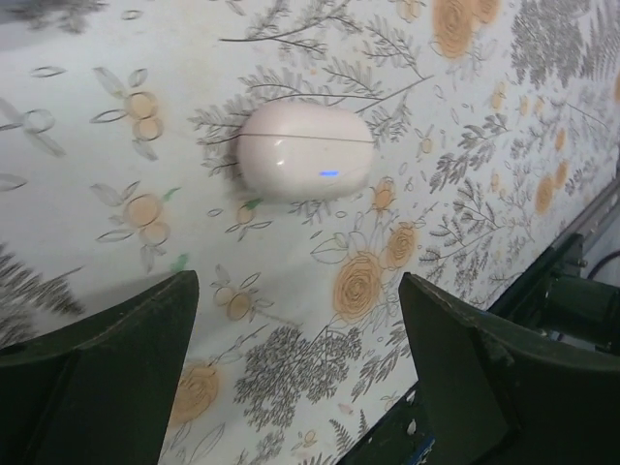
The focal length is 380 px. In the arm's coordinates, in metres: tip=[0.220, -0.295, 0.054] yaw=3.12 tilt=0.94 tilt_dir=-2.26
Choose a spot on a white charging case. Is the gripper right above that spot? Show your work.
White charging case: at (300, 150)
Going straight down, the gripper lands at: (255, 265)
Error right in the image ~ 0.006 m
Error up in the image ~ 0.050 m
Image right, in the arm's axes = (cos(yaw), sin(yaw)) = (cos(3.12), sin(3.12)) = (-1.000, 0.022)
Image up, in the arm's axes = (-sin(yaw), cos(yaw)) = (-0.022, -1.000)
Move = error right * image right + error up * image up = 0.006 * (-1.000, 0.022) + 0.050 * (-0.022, -1.000) = (-0.007, -0.050) m
Target = tip + move = (0.220, -0.295) + (-0.007, -0.050) = (0.213, -0.345) m
Distance to move = sqrt((-0.007)**2 + (-0.050)**2) = 0.050 m
Lined up (within 0.02 m)? 0.050 >= 0.02, so no
